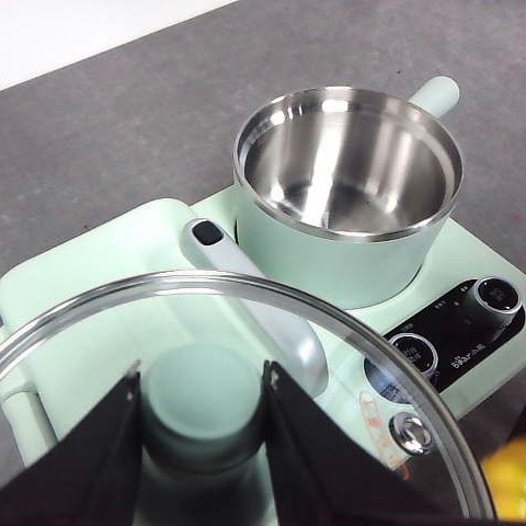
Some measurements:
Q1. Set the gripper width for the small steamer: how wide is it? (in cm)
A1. 14.4cm

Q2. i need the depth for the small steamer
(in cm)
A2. 41.6cm

